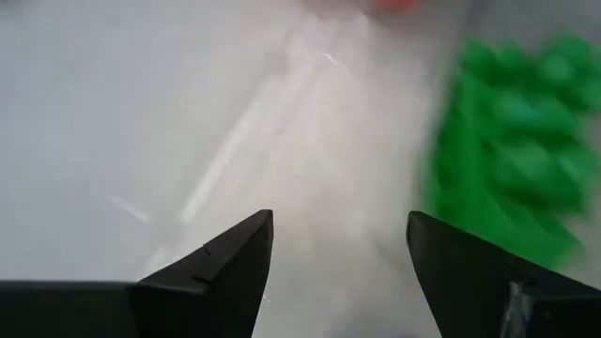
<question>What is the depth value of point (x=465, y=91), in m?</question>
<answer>0.254 m, roughly.</answer>
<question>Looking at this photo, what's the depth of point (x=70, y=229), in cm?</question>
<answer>Maybe 25.1 cm.</answer>
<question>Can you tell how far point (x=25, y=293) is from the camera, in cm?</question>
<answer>About 3.6 cm from the camera.</answer>
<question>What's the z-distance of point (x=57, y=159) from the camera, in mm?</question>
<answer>Close to 260 mm.</answer>
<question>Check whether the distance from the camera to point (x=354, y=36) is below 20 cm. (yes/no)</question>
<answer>No.</answer>
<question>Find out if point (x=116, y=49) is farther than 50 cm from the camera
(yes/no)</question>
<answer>No.</answer>
